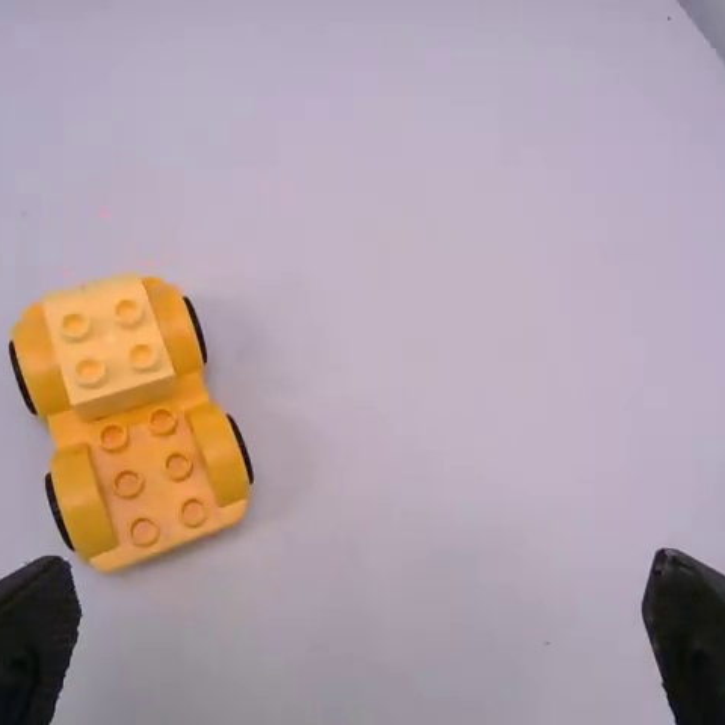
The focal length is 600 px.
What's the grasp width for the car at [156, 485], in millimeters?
About 51 mm across.
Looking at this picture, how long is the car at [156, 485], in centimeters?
I'd put the car at [156, 485] at 8.8 cm.
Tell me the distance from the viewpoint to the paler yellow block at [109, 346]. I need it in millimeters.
The depth is 183 mm.
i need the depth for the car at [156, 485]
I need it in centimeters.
Around 18.9 cm.
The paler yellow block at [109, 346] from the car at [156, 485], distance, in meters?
About 0.046 m, straight-line.
